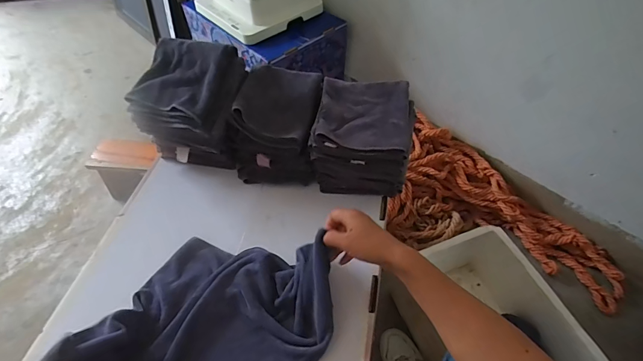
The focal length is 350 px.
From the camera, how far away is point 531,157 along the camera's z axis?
4.056ft

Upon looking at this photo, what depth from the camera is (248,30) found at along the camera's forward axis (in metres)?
1.105

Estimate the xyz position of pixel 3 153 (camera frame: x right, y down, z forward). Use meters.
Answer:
(-1.238, -0.104, 1.369)

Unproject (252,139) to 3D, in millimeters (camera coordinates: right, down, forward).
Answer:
(-126, -76, 645)

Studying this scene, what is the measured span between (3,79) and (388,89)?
2015 mm

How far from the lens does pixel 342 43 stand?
1232mm

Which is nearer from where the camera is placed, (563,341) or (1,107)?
(563,341)

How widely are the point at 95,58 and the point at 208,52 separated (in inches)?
62.48

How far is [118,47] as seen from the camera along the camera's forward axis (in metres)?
1.889

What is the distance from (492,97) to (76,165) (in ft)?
4.962

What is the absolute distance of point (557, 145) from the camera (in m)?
1.104

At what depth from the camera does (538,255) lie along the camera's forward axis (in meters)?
1.038

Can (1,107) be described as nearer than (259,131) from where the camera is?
No

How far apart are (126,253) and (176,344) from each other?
0.227 metres

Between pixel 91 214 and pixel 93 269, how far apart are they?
2.229ft

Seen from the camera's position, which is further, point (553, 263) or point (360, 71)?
point (360, 71)

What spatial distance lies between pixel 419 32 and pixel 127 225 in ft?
3.263

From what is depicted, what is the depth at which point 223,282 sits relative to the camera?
556 millimetres

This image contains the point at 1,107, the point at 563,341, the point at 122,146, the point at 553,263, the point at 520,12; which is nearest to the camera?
the point at 563,341

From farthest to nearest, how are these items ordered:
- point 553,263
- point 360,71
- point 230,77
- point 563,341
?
point 360,71
point 553,263
point 563,341
point 230,77

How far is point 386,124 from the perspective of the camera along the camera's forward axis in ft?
2.043

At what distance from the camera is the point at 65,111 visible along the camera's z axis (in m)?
1.529

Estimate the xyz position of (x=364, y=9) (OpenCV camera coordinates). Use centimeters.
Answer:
(14.8, -58.7, 120.8)
